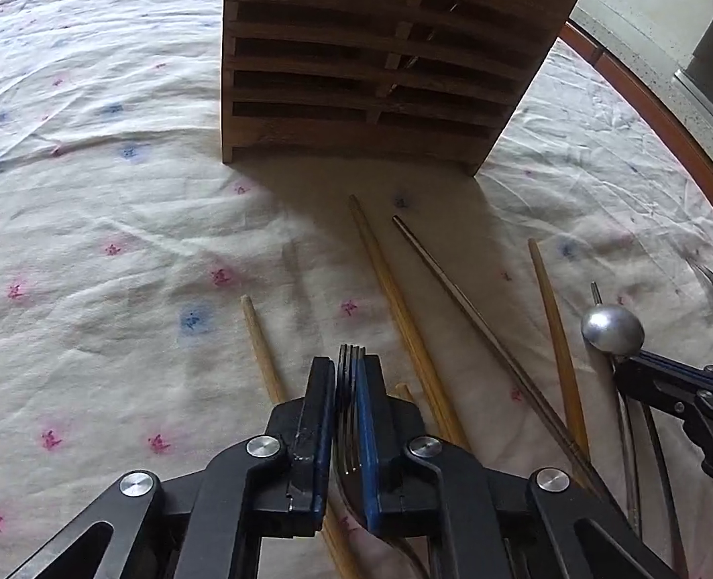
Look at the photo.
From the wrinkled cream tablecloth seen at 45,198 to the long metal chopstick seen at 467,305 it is 19.2 centimeters.
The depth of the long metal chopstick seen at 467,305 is 16.8 centimeters.
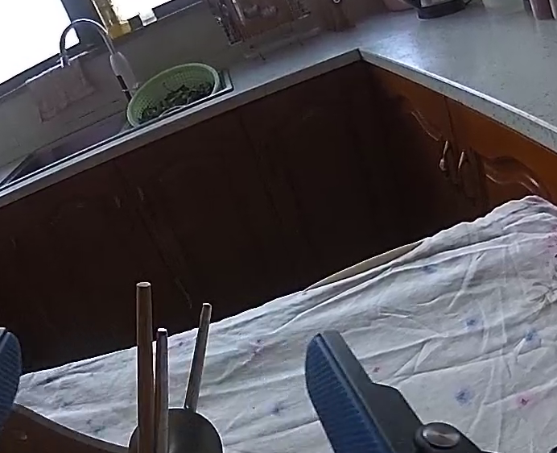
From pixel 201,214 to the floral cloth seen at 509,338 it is 106.0 centimeters.
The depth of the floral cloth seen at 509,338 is 32.8 centimeters.
